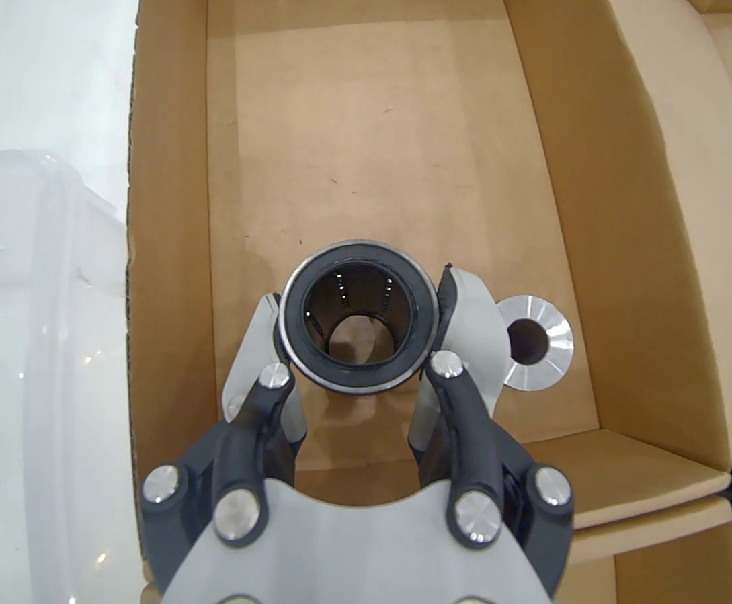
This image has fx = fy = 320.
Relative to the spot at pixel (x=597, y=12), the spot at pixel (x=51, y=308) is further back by 4 centimeters.
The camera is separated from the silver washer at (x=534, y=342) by 13 centimeters.
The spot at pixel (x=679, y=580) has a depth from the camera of 12 centimeters.
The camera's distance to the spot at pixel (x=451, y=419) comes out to 8 centimeters.
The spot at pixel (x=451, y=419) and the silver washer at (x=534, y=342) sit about 7 centimeters from each other.
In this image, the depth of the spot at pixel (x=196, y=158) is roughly 17 centimeters.
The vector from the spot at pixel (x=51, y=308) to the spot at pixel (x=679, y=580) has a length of 34 centimeters.
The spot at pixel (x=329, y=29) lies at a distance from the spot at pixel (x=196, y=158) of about 12 centimeters.
